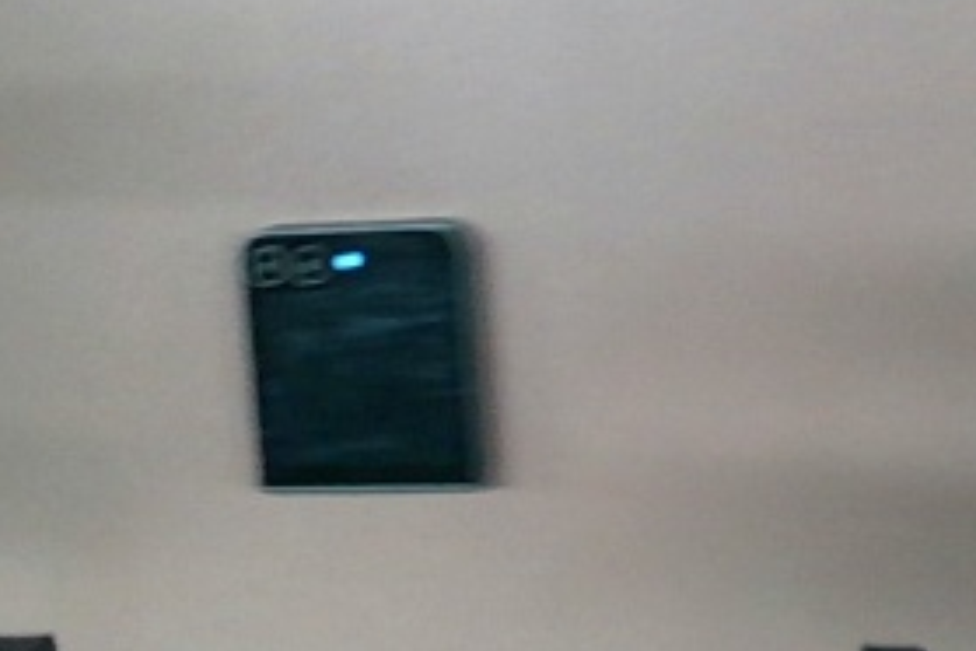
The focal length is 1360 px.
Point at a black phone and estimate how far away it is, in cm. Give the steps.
Location: (362, 306)
Endpoints: (356, 225), (370, 487)
Apparent span = √((370 − 356)² + (487 − 225)²) = 262 px
True span ≈ 8.4 cm
Distance from the camera = focal length × true span ÷ apparent span = 1360 × 8.4 ÷ 262 = 43.6 cm
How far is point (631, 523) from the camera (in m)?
0.419
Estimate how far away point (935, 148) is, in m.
0.393
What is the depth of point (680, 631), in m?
0.421
